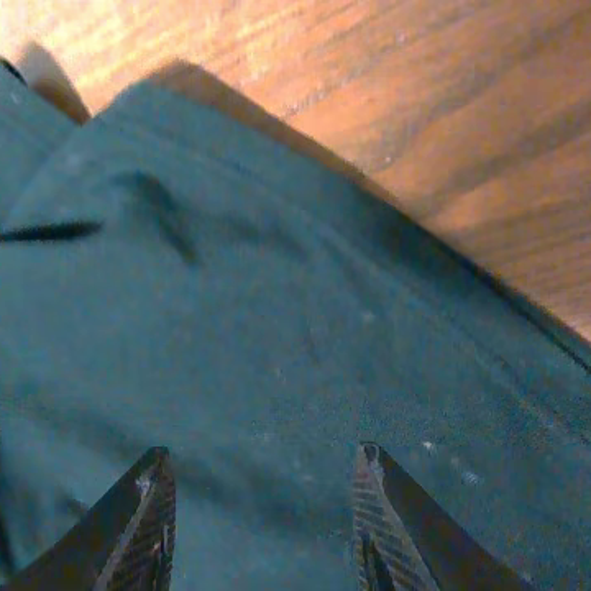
Moving straight along its axis, the tool tip reaches the level of the garment @ [135, 288] after twelve centimetres.
The lateral move that lines the hand up with the garment @ [135, 288] is five centimetres to the left.
